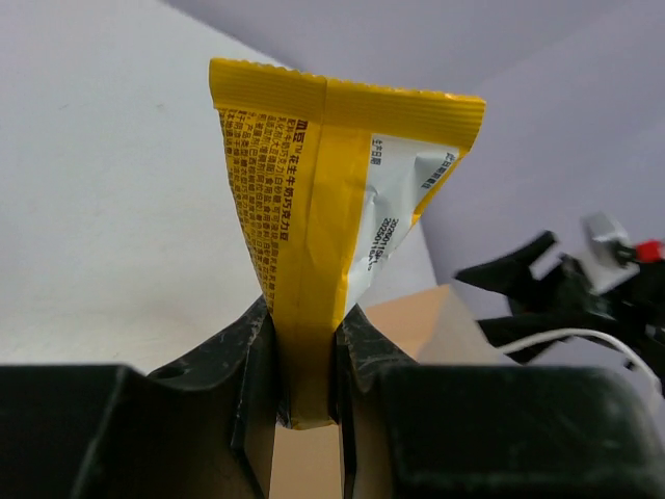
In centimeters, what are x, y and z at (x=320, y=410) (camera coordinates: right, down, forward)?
(-0.1, 4.7, 12.2)

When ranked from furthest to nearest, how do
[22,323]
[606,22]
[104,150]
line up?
[606,22]
[104,150]
[22,323]

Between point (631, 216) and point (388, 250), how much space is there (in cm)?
79.7

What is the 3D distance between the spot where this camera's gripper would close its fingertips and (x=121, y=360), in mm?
302

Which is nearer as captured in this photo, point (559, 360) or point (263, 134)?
point (263, 134)

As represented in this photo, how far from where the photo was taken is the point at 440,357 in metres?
0.314

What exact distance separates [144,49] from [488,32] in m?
0.611

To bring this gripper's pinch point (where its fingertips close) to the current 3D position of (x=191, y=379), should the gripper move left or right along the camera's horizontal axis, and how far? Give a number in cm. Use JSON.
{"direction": "left", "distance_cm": 1.7}

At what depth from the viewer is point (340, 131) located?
9.7 centimetres

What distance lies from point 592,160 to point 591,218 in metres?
0.420

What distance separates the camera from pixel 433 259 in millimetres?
938

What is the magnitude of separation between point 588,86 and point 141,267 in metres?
0.822

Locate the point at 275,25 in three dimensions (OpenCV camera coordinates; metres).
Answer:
(-0.076, -0.356, 0.633)

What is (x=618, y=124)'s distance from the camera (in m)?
0.720

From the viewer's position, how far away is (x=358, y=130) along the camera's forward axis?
0.096 m

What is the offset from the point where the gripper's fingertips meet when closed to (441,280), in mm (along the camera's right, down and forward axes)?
(269, 44, 774)

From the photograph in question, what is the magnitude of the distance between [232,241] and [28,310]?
231 millimetres

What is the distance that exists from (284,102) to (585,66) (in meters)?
0.881

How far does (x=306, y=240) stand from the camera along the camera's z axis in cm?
10.1

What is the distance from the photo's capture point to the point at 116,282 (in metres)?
0.395

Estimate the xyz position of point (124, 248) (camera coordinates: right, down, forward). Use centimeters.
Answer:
(-20.3, -0.5, 41.1)

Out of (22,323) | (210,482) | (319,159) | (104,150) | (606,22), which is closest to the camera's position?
(210,482)

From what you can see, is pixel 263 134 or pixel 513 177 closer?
pixel 263 134

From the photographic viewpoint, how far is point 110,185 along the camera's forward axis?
422 mm

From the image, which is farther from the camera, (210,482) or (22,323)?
(22,323)

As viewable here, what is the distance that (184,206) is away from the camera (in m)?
0.481

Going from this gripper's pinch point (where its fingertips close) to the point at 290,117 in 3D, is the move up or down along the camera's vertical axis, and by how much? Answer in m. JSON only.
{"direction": "up", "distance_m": 0.050}
